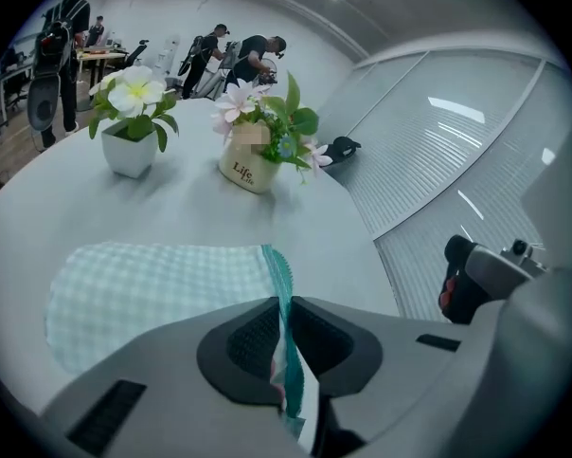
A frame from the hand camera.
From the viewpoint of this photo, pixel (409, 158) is 57.7 cm away.
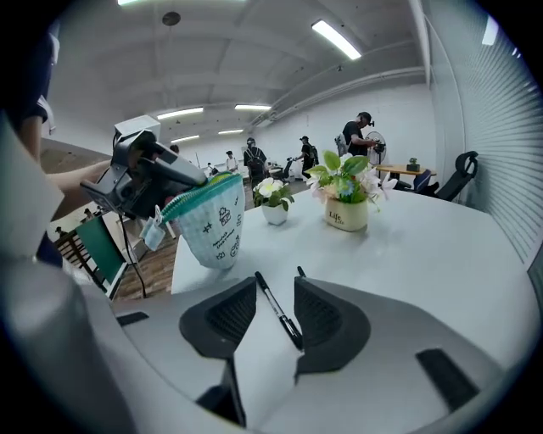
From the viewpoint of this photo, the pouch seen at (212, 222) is 17.5 cm away.
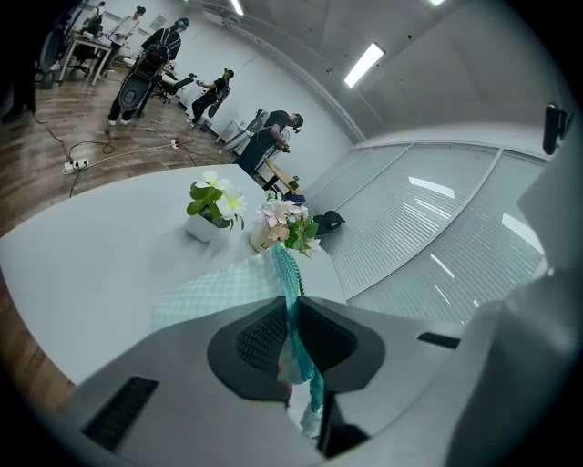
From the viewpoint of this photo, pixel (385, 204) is 104.0 cm away.
